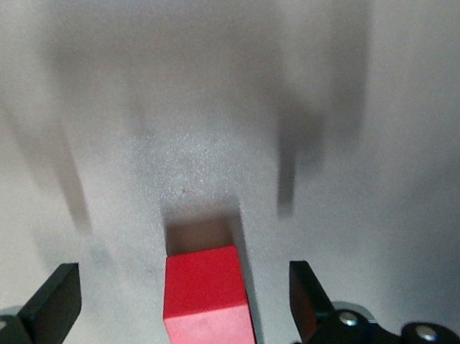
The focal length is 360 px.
**how far is the hand from the red cube at the finger tips
[A] 27 millimeters [B] 51 millimeters [C] 8 millimeters [D] 15 millimeters**
[A] 27 millimeters

